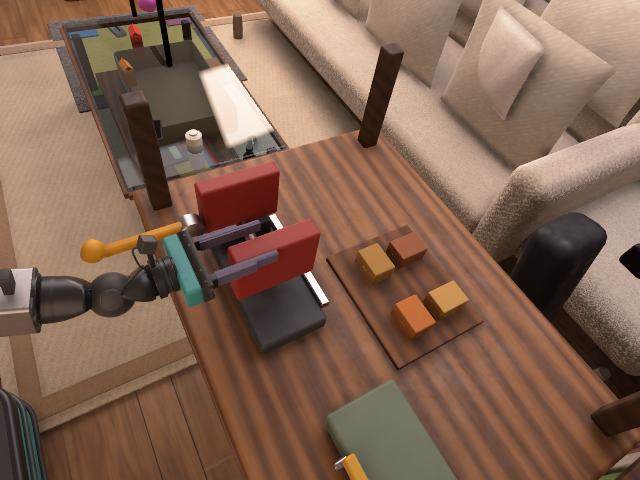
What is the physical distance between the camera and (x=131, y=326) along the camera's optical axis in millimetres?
1717

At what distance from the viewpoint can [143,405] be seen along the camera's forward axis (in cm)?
156.4

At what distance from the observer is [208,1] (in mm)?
3405

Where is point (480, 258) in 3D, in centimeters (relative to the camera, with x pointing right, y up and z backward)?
(43.3, -5.0, -113.0)

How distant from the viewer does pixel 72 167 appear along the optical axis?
217.3cm

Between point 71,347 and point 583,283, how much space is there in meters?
1.993

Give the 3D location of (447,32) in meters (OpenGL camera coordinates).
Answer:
(0.640, 1.042, -2.103)

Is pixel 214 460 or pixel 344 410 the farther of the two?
pixel 214 460

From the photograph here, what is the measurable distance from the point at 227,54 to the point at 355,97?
1.187 metres

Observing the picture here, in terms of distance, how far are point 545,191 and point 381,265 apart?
85.8 cm

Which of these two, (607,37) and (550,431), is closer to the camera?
(550,431)

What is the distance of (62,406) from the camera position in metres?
1.505

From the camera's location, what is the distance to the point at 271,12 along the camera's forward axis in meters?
2.840

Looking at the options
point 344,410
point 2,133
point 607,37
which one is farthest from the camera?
point 2,133

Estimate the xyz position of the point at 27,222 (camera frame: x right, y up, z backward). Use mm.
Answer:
(-1358, 81, -1944)

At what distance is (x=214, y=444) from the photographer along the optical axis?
4.979 ft

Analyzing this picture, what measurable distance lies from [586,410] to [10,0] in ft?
13.542

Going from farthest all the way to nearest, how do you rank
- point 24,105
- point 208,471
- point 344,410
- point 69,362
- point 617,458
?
1. point 24,105
2. point 69,362
3. point 208,471
4. point 617,458
5. point 344,410

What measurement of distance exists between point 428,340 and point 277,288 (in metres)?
0.363

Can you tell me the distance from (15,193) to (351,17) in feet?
7.175

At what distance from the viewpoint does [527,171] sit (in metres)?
1.543

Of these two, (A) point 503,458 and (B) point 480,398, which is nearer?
(A) point 503,458

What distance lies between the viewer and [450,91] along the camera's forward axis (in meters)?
2.161
